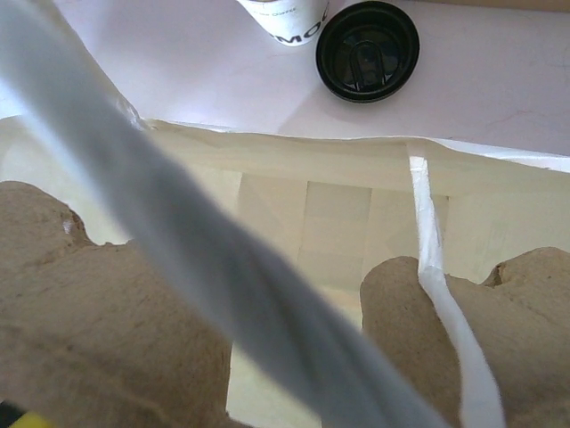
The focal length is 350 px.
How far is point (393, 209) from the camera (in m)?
0.291
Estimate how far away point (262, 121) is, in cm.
35.9
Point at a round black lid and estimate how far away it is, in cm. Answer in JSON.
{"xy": [369, 45], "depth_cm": 32.4}
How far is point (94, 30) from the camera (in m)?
0.390
